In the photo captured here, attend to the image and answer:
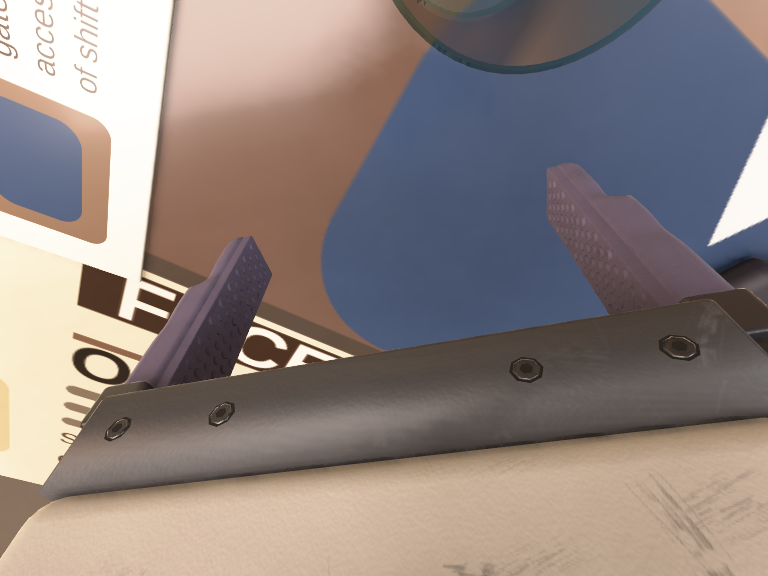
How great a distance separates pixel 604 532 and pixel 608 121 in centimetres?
20.3

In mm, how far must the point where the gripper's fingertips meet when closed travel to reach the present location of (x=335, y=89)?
81

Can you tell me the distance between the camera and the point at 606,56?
174 mm

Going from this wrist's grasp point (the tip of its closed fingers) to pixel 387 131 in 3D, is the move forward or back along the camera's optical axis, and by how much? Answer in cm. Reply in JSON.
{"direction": "forward", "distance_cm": 4.4}

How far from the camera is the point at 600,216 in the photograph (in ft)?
0.346

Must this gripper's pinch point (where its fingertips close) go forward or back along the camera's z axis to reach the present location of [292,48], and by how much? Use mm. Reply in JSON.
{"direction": "forward", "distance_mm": 23}

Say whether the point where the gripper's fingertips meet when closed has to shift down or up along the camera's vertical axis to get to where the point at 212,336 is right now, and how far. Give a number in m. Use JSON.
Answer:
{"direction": "down", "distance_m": 0.038}

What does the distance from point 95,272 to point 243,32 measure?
18.0cm

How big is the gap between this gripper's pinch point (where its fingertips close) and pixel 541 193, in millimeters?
106

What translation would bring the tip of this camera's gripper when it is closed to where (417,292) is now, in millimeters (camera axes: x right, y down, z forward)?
(17, 27, 107)

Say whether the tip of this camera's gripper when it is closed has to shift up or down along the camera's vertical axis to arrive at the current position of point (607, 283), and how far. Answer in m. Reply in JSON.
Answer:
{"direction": "down", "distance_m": 0.023}

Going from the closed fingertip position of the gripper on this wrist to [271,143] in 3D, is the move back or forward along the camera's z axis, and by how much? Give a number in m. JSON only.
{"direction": "forward", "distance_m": 0.049}

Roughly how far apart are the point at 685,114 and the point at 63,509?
25.9cm

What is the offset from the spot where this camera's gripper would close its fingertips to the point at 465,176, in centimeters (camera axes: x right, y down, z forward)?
(3.9, -3.5, 5.8)

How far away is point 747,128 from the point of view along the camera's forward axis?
0.191m

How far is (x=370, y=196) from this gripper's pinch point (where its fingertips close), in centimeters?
7.2

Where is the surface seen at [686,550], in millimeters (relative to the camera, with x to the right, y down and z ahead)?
(29, 25, 37)

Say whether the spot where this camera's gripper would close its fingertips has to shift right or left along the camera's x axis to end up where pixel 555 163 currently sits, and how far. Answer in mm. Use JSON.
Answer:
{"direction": "right", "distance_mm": 84}

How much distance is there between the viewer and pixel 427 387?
0.198 ft

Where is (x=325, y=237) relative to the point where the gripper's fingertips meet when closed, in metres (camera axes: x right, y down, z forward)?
(-0.039, -0.006, 0.083)
